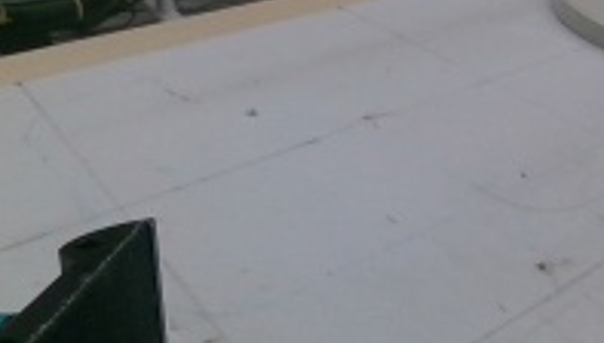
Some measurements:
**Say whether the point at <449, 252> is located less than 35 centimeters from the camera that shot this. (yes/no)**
Yes

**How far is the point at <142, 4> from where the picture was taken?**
219.5 centimeters

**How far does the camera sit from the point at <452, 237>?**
23.9 centimeters

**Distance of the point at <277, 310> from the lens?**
20.9 centimeters

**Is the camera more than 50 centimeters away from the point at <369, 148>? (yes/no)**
No

